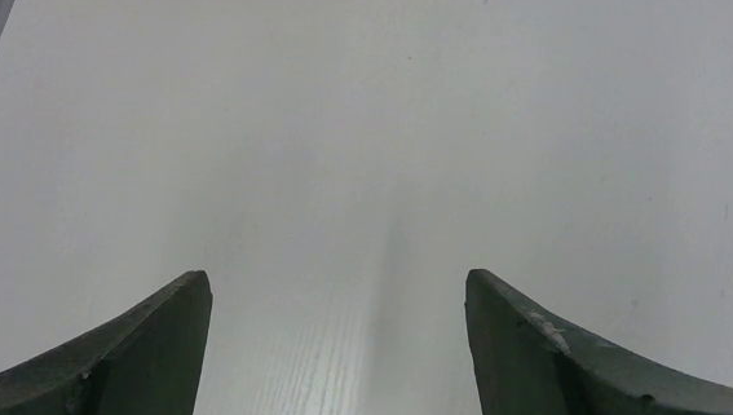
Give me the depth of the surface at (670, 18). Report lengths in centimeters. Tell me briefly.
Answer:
The range from the camera to the surface at (670, 18) is 33.6 cm.
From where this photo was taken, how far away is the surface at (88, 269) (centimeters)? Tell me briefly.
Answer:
The estimated depth of the surface at (88, 269) from the camera is 33.4 cm.
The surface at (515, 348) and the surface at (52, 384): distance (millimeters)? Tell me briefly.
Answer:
Straight-line distance, the surface at (515, 348) to the surface at (52, 384): 78 mm.
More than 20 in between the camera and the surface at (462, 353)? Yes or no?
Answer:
No.
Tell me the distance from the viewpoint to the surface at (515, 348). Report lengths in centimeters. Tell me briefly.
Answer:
Measured from the camera, the surface at (515, 348) is 10.6 cm away.
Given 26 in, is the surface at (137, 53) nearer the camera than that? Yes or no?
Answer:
Yes.
